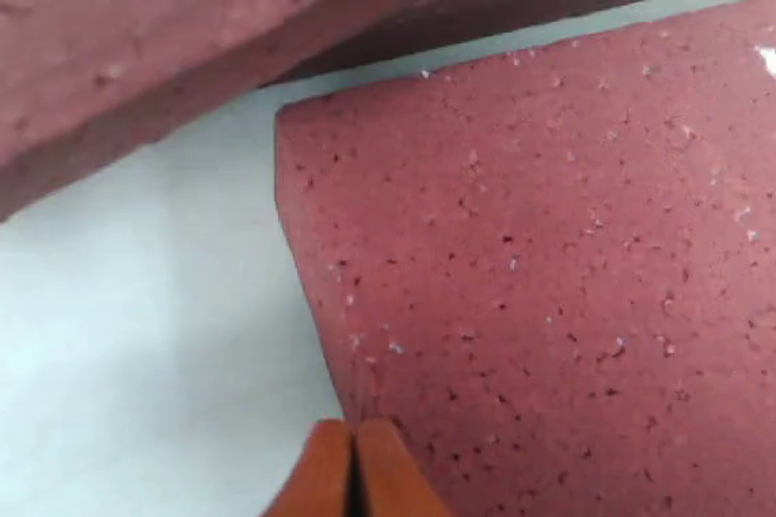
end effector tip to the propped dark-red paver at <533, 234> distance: 57mm.
